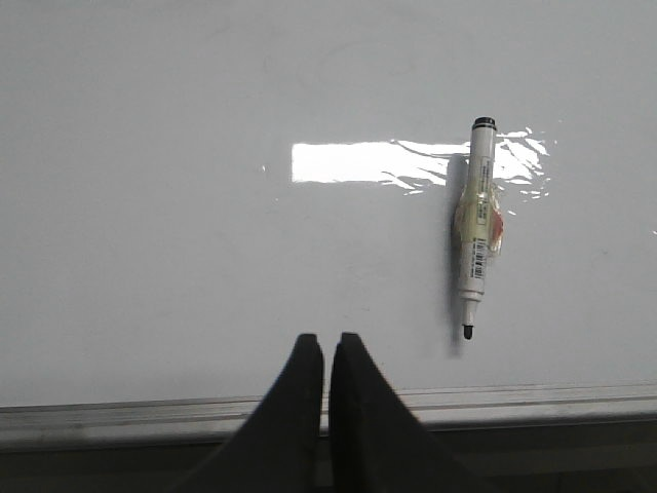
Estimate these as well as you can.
how much left or right till im lined up with the marker
Reply in plain English.
Relative to the jaws, the side-to-side position of the marker is 0.090 m to the right.

